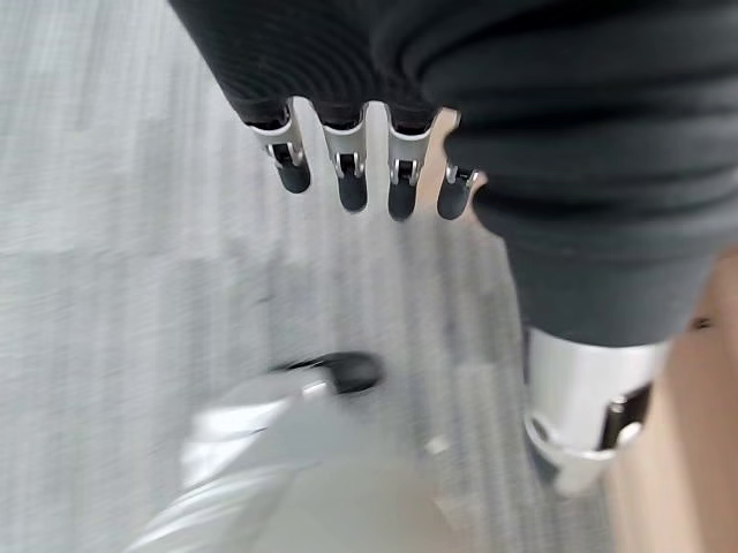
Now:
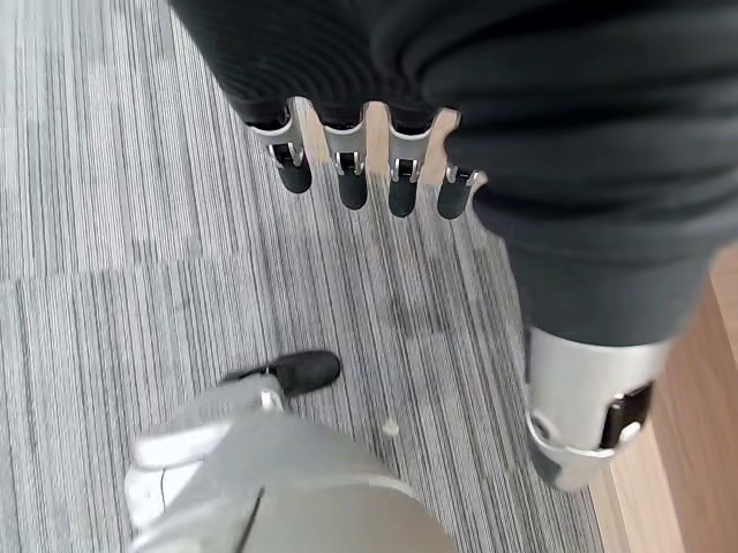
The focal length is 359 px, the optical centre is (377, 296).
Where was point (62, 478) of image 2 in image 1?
[130, 444]
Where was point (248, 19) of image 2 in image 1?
on the gripper
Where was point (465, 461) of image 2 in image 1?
[504, 490]
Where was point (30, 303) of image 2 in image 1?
[130, 276]
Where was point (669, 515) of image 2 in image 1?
out of view
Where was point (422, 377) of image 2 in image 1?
[471, 400]
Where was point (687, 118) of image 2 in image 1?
on the gripper
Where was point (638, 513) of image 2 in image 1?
out of view
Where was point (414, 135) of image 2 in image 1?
on the gripper
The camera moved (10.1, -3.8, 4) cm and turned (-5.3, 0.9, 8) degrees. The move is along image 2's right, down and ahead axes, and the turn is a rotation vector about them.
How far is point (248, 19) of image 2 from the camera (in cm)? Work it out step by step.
Match in image 1: it moves with the camera, so can't triangulate
Estimated depth: about 6.2 cm
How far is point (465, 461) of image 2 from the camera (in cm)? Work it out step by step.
Match in image 1: (504, 490)
Lens distortion: small
Corrected for the turn = (504, 490) rotated by (5.3, -0.9, -8) degrees = (515, 430)
Parallax in x = 515 - 465 = 50 px
Pixels from centre = 515 - 377 = 138 px
Depth = (focal length * move right - pixels from centre * move ahead) / parallax = (359 * 10.1 - 138 * 4) / 50 = (3625.9 - 552) / 50 = 3073.9 / 50 = 61.5 cm
